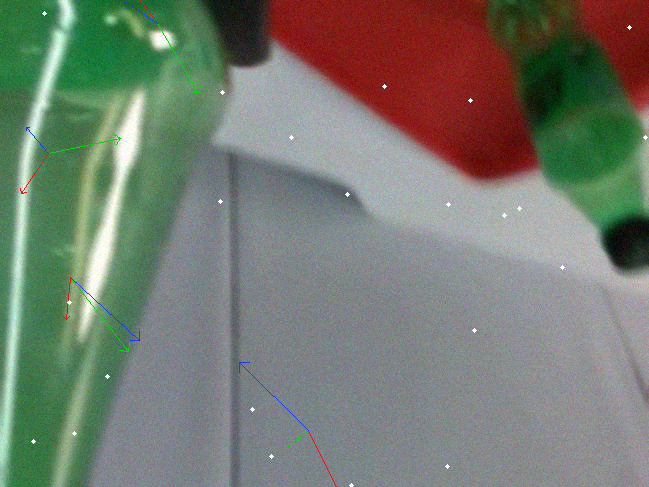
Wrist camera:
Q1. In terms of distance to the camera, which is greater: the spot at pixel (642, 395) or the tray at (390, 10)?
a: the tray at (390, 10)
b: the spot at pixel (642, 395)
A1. b

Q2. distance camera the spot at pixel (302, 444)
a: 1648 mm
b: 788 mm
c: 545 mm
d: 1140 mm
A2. c

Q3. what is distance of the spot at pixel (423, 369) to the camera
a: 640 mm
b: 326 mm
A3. a

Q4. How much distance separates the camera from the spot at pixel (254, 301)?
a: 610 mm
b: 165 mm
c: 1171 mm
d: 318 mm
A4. a

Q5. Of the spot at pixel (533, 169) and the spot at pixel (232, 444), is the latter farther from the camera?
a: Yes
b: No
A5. b

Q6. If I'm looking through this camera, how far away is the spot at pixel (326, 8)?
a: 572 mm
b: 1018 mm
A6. a

